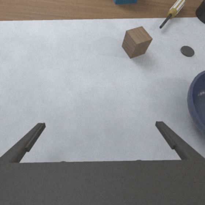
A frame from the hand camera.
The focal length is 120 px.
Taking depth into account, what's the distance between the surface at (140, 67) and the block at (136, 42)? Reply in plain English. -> I'd say 33 mm.
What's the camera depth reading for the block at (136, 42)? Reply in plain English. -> I'd say 144 mm.
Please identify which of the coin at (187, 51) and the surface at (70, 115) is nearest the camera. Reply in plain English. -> The surface at (70, 115).
